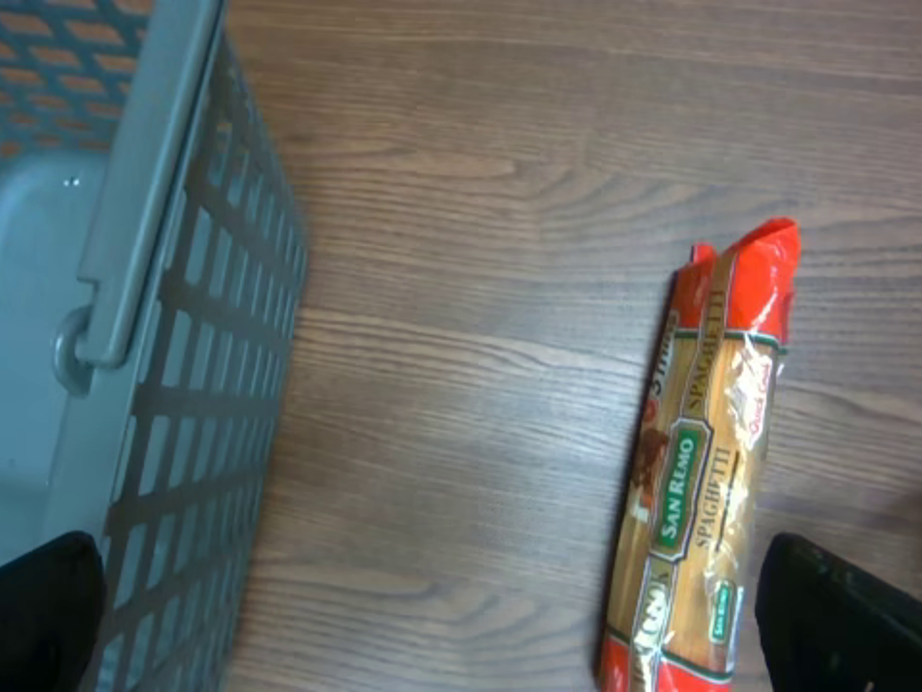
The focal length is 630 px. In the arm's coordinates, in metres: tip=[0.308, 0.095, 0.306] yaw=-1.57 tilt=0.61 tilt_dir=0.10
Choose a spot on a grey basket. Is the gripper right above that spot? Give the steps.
Grey basket: at (56, 248)
Spot straight below the gripper: (454, 473)
Offset right in the image ≈ -0.283 m
Offset up in the image ≈ 0.154 m
Image right, in the arm's axes = (cos(yaw), sin(yaw)) = (cos(-1.57), sin(-1.57)) = (0.001, -1.000)
Image up, in the arm's axes = (-sin(yaw), cos(yaw)) = (1.000, 0.001)
Move = offset right × image right + offset up × image up = -0.283 × (0.001, -1.000) + 0.154 × (1.000, 0.001) = (0.154, 0.283) m
Target = tip + move = (0.308, 0.095) + (0.154, 0.283) = (0.462, 0.378) m
Length of the move = √(0.154² + 0.283²) = 0.322 m
Lined up (within 0.02 m)? 0.322 ≥ 0.02, so no
